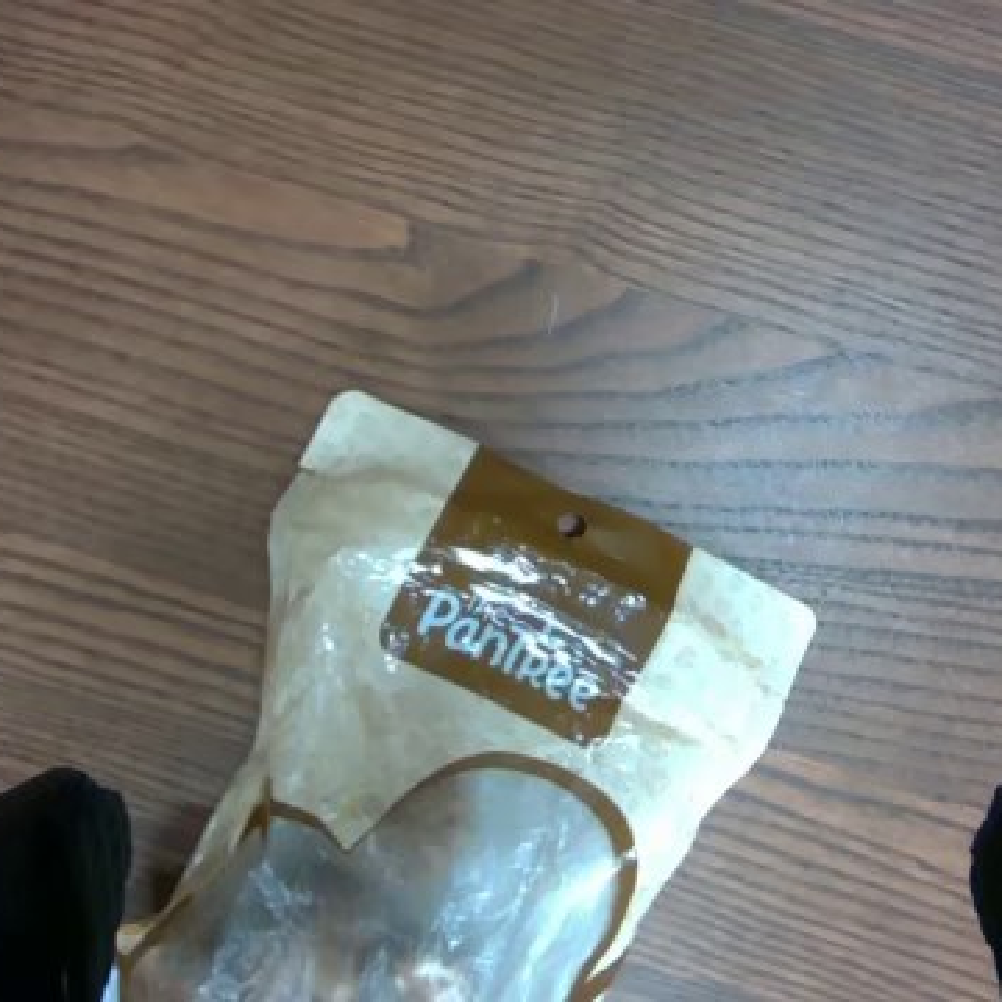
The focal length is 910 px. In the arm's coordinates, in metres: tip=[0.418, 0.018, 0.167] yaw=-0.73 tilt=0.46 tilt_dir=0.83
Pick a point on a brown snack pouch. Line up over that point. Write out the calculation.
Brown snack pouch: at (533, 663)
Going straight down, the gripper lands at: (534, 629)
Offset right in the picture: about 0.000 m
Offset up in the picture: about -0.009 m
Picture right, in the arm's axes = (cos(yaw), sin(yaw)) = (cos(-0.73), sin(-0.73)) = (0.745, -0.667)
Picture up, in the arm's axes = (-sin(yaw), cos(yaw)) = (0.667, 0.745)
Move = offset right * picture right + offset up * picture up = 0.000 * (0.745, -0.667) + (-0.009) * (0.667, 0.745) = (-0.006, -0.007) m
Target = tip + move = (0.418, 0.018) + (-0.006, -0.007) = (0.412, 0.011) m
Distance to move = sqrt((-0.006)^2 + (-0.007)^2) = 0.009 m
Lined up already (within 0.02 m)? 0.009 < 0.02, so yes
